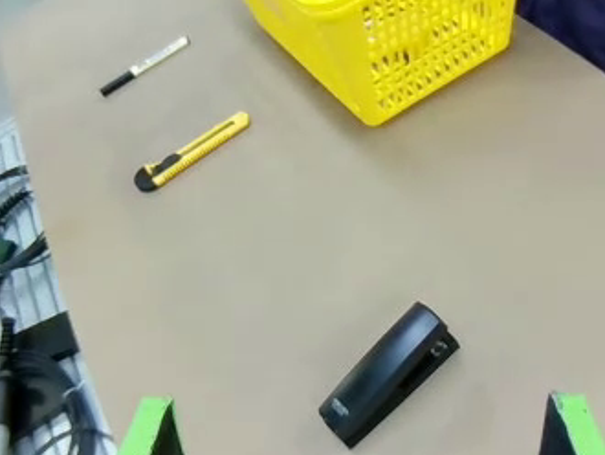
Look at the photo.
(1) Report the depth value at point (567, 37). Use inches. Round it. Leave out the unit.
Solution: 32
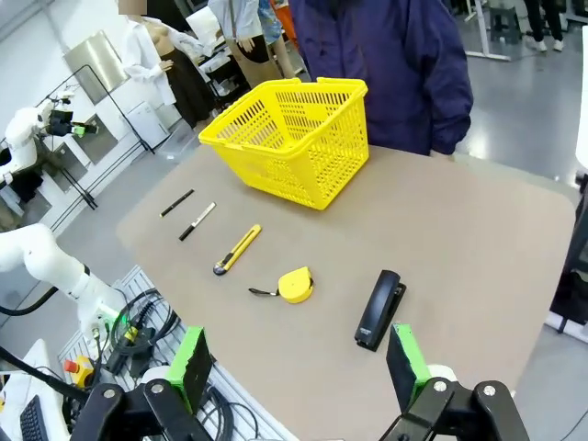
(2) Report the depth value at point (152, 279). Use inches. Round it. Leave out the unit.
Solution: 31
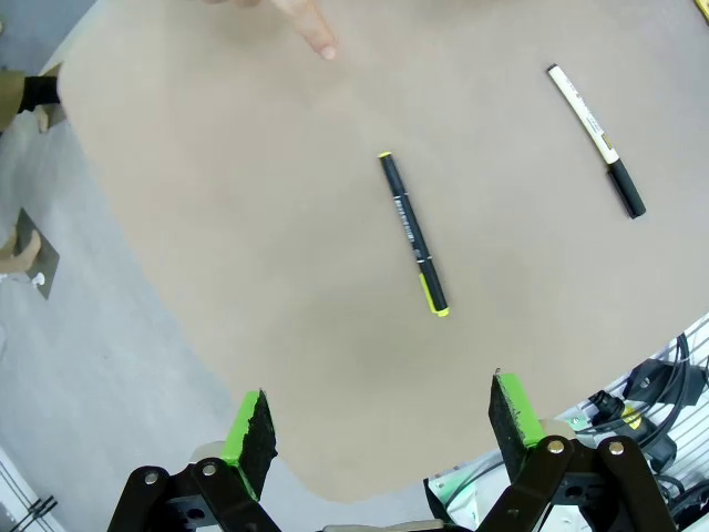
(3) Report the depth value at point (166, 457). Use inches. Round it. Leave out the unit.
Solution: 63
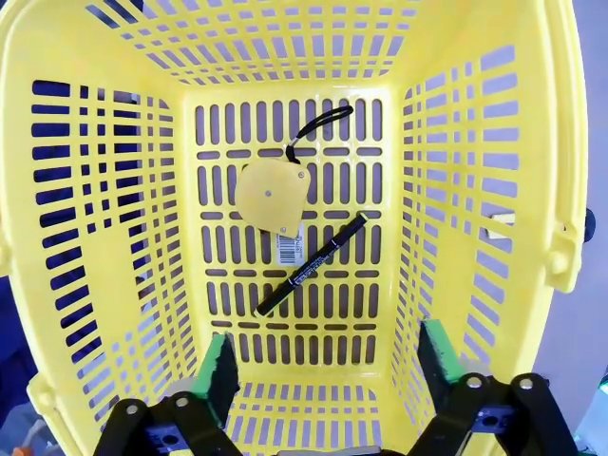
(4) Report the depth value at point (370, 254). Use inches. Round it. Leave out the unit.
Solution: 12
